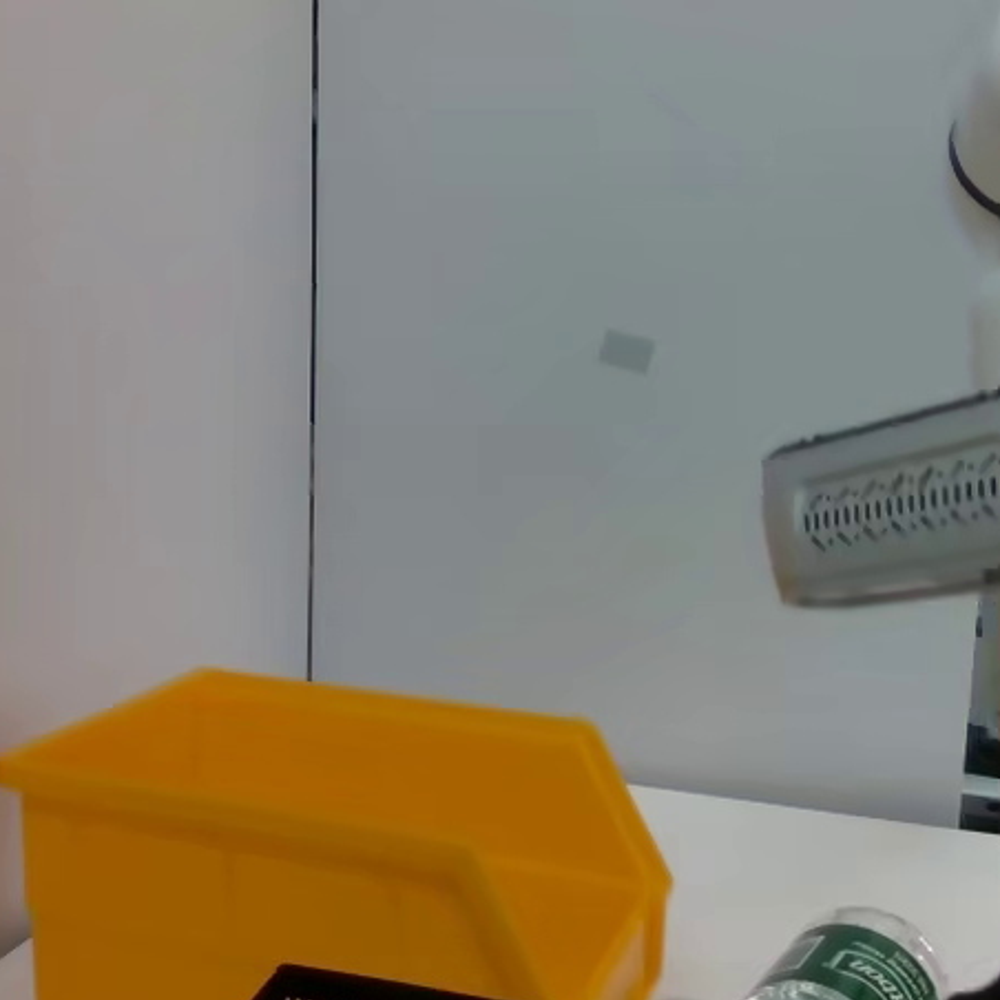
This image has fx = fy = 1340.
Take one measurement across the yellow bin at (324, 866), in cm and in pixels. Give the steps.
True size ≈ 23.9 cm
Edges: (25, 866), (664, 866)
Size in the image = 664 − 25 = 639 px
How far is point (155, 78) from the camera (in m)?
0.668
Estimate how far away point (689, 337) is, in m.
0.784
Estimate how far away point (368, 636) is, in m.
0.869
